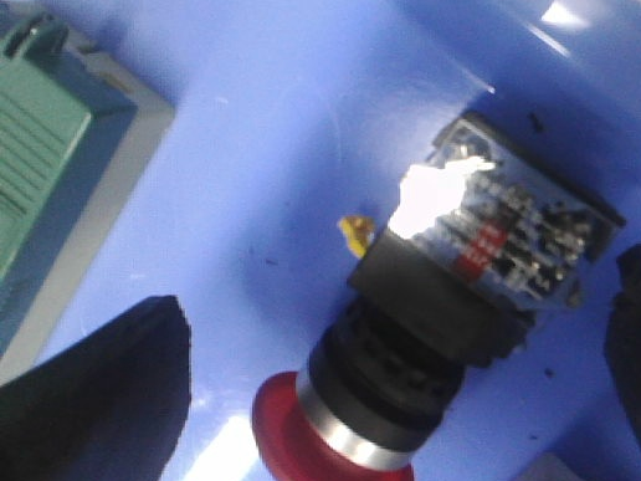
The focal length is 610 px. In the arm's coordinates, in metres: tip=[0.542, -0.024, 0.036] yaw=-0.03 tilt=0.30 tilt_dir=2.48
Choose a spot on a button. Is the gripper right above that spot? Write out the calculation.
Button: pixel (435, 318)
Spot straight below the gripper: (396, 368)
Gap right in the picture ≈ 0.009 m
Gap up in the picture ≈ 0.014 m
Picture right, in the arm's axes = (cos(yaw), sin(yaw)) = (cos(-0.03), sin(-0.03)) = (1.000, -0.030)
Picture up, in the arm's axes = (-sin(yaw), cos(yaw)) = (0.030, 1.000)
Move = gap right · picture right + gap up · picture up = 0.009 · (1.000, -0.030) + 0.014 · (0.030, 1.000) = (0.009, 0.014) m
New position = tip + move = (0.542, -0.024) + (0.009, 0.014) = (0.551, -0.010) m
Distance to move = √(0.009² + 0.014²) = 0.017 m
Lined up (within 0.02 m)? 0.017 < 0.02, so yes
